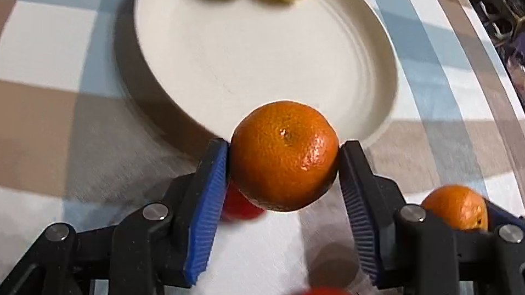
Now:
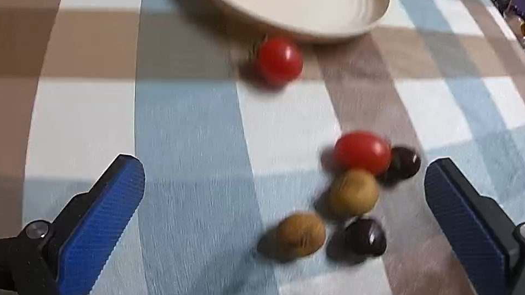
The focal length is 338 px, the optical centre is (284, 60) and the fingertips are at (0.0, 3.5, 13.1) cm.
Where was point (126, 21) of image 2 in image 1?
[59, 108]
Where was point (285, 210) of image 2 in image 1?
out of view
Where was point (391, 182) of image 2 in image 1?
out of view
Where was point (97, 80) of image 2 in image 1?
[21, 192]
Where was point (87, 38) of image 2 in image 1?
[14, 128]
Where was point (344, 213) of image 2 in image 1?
out of view
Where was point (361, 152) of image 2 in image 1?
out of view
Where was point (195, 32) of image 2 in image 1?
[140, 128]
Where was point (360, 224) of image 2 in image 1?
out of view
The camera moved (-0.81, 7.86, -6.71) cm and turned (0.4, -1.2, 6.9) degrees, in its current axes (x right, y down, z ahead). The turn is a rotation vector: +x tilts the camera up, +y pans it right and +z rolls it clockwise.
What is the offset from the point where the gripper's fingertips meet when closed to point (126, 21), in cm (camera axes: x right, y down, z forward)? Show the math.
In image 1: (59, 108)
Lens distortion: too large to triangulate
Estimated depth ≈ 24.7 cm
Right of the camera ≈ -12.5 cm
Down from the camera ≈ -3.1 cm
From the fingertips = (right, down, depth) - fingertips = (-12.5, -3.1, 24.7) - (0.0, 3.5, 13.1) = (-12.5, -6.6, 11.6) cm
Between the fingers? no
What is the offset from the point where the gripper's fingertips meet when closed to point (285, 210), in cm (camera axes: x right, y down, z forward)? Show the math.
In image 1: out of view, so can't triangulate
Estimated depth ≈ 19.6 cm
Right of the camera ≈ 0.1 cm
Down from the camera ≈ 9.3 cm
From the fingertips = (right, down, depth) - fingertips = (0.1, 9.3, 19.6) - (0.0, 3.5, 13.1) = (0.1, 5.8, 6.5) cm
Between the fingers? no
